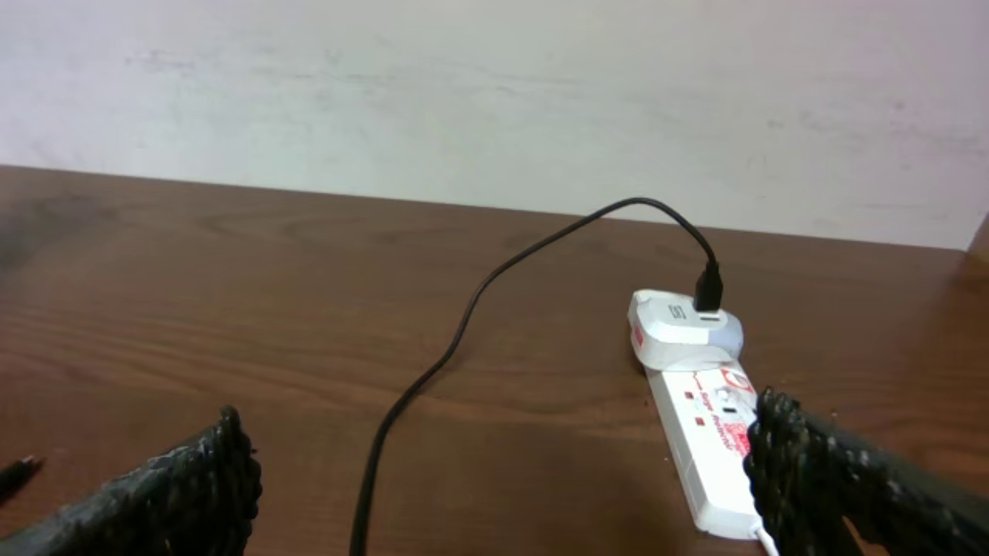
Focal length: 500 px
Is the gripper more to the left than the white adapter is? Yes or no?

Yes.

If the gripper moves 380 millimeters in the direction it points, is it still short of the white adapter, or not? Yes or no?

No.

